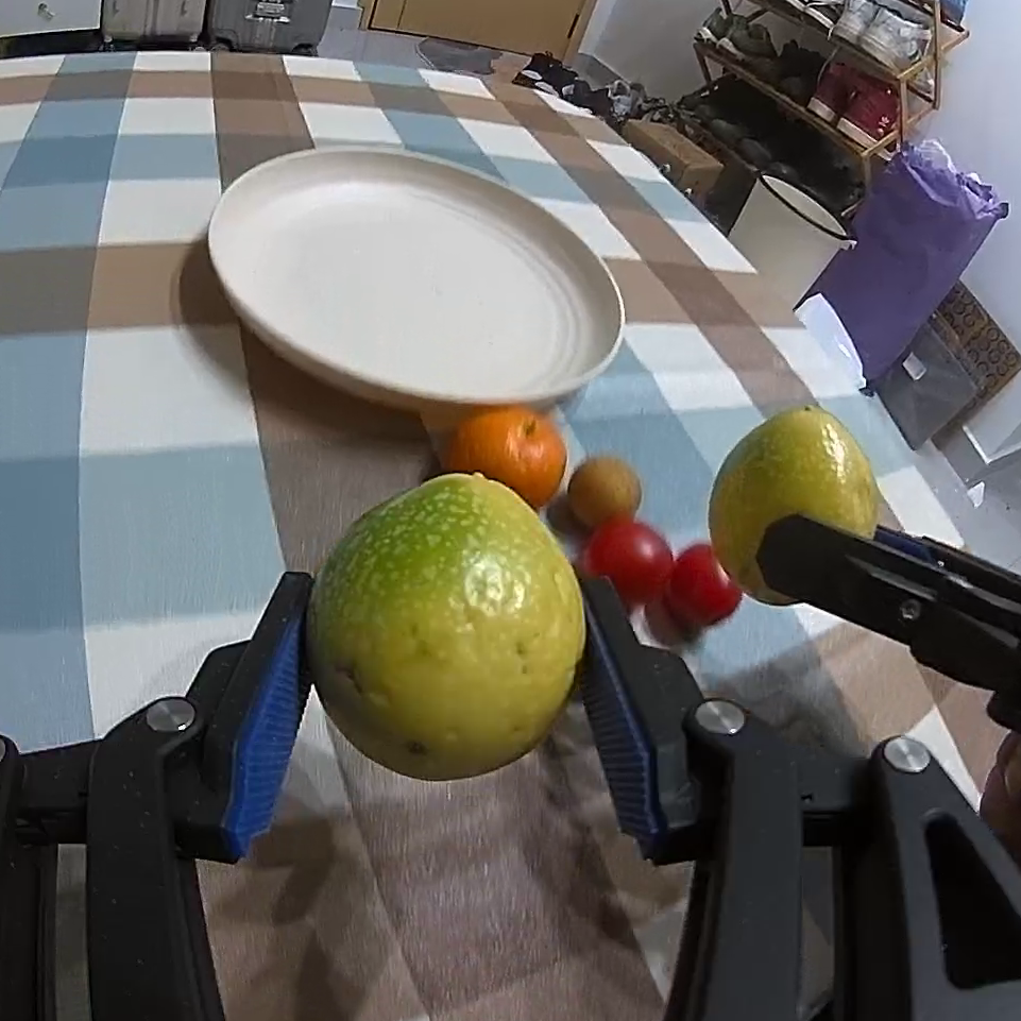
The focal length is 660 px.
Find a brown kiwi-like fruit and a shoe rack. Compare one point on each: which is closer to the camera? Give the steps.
Brown kiwi-like fruit: pixel (605, 492), depth ≈ 23.1 cm
Shoe rack: pixel (836, 33), depth ≈ 117.1 cm
Compare the depths: 23.1 < 117.1
Answer: brown kiwi-like fruit
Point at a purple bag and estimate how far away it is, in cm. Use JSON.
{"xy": [911, 245], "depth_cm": 112.3}
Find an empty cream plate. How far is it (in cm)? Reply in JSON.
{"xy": [411, 277], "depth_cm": 31.8}
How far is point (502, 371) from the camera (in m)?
0.29
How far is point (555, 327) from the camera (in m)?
0.32
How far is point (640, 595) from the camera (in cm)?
21.1
